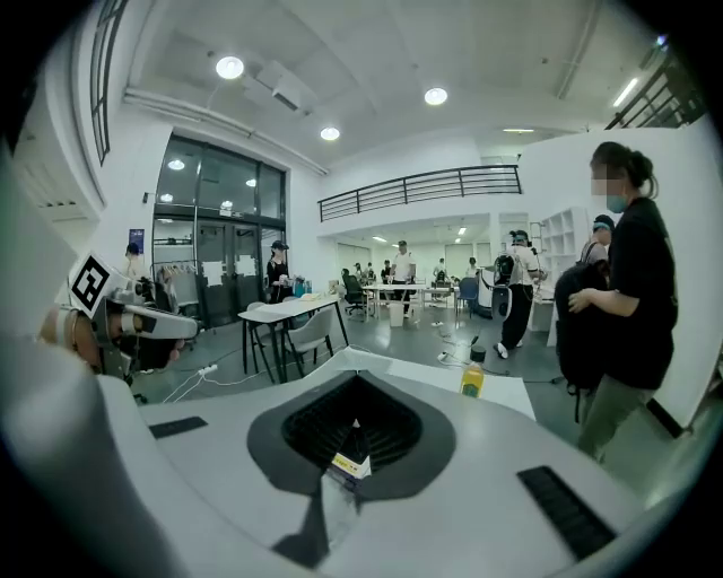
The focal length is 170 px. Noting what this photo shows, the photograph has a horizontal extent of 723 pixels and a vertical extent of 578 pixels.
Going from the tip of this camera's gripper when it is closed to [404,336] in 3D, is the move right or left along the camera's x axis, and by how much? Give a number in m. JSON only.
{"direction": "right", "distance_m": 0.737}

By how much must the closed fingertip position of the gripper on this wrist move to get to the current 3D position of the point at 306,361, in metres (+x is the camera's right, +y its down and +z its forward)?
(-0.667, 0.896, 1.901)

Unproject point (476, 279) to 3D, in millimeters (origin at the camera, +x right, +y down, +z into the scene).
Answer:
(2431, -158, 3174)

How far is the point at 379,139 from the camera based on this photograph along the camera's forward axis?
4420 millimetres

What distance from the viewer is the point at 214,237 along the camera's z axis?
328.2 centimetres

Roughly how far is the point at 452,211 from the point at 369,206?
2424mm

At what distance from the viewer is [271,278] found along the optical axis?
7.400 ft

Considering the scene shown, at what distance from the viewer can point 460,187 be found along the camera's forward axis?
3.676 meters

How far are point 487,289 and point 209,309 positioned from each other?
6011mm

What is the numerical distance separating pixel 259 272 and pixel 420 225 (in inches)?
188.54

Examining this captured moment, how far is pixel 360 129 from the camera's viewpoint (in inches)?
161.40

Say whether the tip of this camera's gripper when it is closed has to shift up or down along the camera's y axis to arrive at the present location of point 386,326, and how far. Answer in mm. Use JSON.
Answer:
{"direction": "down", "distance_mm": 709}

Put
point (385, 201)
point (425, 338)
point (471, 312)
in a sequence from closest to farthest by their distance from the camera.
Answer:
point (425, 338) < point (471, 312) < point (385, 201)

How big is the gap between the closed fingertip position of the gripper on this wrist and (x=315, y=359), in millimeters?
2132

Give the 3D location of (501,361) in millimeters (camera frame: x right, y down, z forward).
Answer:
(1657, 882, 1576)

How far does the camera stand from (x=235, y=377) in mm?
1601

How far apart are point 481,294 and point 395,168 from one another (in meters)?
4.204

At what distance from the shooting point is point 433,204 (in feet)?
12.938

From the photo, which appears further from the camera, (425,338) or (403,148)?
(403,148)

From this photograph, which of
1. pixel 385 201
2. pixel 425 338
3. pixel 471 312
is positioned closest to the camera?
pixel 425 338

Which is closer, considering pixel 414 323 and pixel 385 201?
pixel 414 323

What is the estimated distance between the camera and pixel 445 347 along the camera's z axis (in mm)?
2147

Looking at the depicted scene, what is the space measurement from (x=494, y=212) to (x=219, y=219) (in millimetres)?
6601

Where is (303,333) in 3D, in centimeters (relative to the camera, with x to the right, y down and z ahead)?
(-48.6, 40.1, 139.8)

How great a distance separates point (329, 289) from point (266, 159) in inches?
189.98

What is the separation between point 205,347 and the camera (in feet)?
7.368

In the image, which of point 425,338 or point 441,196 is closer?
point 425,338
